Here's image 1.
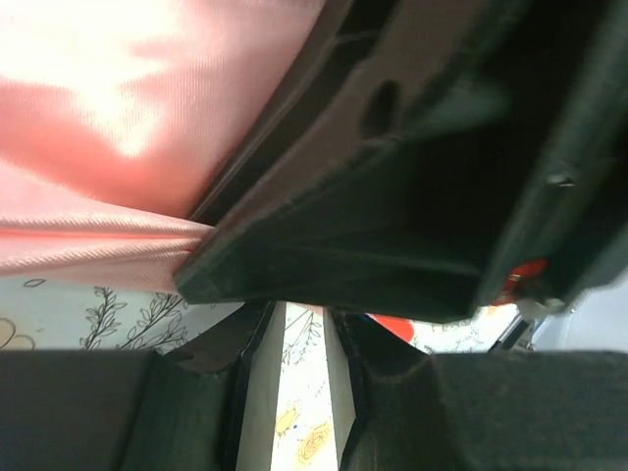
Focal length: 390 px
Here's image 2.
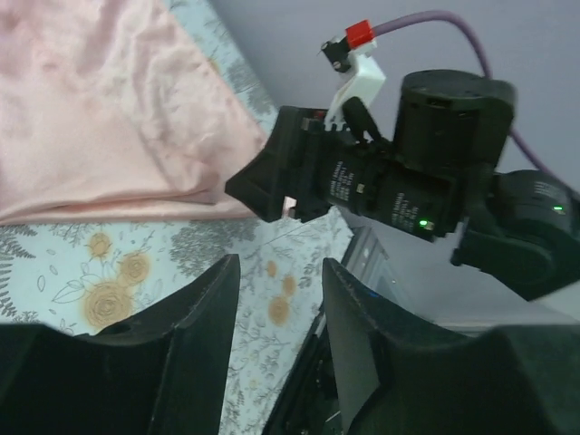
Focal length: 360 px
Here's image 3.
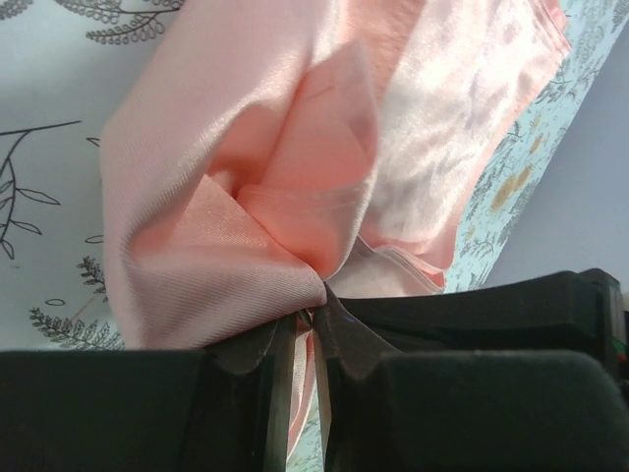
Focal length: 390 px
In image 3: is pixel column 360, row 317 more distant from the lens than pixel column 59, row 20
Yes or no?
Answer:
yes
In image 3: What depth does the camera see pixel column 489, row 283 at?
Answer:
roughly 54.3 cm
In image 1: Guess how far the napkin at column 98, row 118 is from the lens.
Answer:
roughly 9.6 cm
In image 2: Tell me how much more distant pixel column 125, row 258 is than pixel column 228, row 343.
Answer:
roughly 20.9 cm
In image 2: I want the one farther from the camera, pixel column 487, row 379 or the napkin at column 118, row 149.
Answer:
the napkin at column 118, row 149
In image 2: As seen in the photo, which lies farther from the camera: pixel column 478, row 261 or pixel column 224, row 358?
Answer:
pixel column 478, row 261
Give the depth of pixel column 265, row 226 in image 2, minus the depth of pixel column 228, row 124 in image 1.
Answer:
36.6 cm
